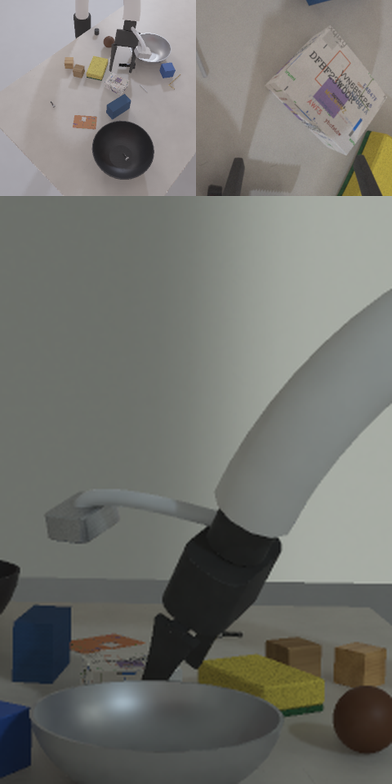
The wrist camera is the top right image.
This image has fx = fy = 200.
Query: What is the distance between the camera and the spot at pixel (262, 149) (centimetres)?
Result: Maybe 15.8 centimetres.
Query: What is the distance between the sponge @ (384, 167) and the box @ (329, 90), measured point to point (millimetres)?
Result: Roughly 96 millimetres.
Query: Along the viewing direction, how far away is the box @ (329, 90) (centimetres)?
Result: Its depth is about 14.3 centimetres.
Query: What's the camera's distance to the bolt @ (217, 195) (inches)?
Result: 4.8 inches or so.
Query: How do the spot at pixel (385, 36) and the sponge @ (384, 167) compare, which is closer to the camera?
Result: The sponge @ (384, 167) is closest.
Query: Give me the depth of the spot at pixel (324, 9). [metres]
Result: 0.179 metres or so.
